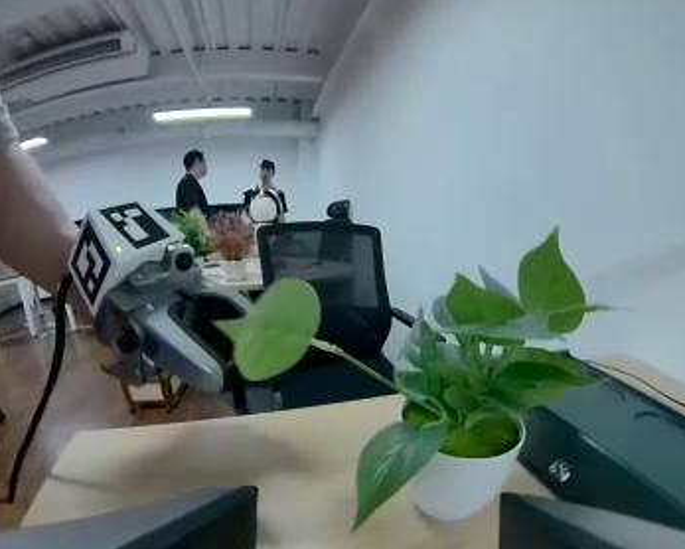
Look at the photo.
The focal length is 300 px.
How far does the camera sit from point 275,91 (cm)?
approximately 418 cm
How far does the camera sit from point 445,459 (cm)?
approximately 15 cm
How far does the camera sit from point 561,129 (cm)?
approximately 69 cm
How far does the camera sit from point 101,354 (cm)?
approximately 23 cm
